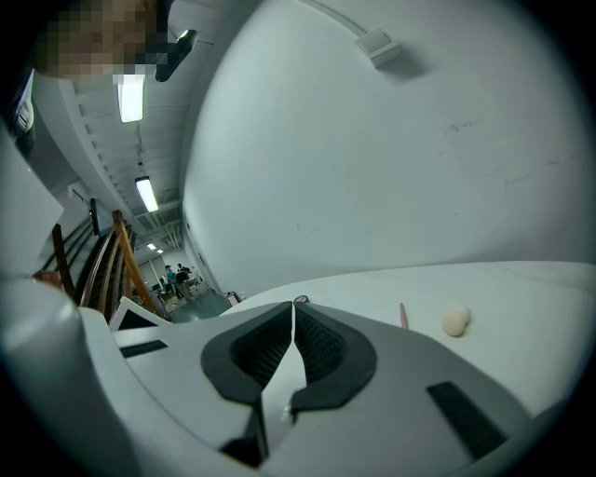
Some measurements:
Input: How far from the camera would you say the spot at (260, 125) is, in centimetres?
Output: 51.2cm
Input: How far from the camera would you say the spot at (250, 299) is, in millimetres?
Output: 586mm
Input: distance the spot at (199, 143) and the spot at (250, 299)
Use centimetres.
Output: 138.1cm
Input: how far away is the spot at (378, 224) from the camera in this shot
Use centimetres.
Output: 37.2cm
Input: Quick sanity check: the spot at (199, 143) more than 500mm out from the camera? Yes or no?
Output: yes
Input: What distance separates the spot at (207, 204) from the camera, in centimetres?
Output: 131.0cm
